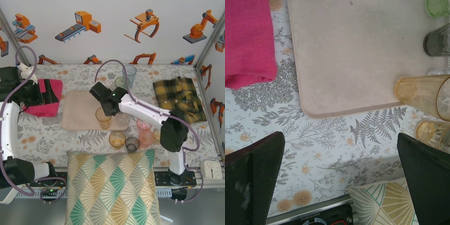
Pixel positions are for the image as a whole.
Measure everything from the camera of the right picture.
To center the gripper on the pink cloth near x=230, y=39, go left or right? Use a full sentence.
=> In the photo, the pink cloth near x=230, y=39 is found to the left of the gripper.
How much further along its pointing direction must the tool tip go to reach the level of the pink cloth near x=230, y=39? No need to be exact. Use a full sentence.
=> The remaining forward travel before the fingers are even with the pink cloth near x=230, y=39 is 18cm.
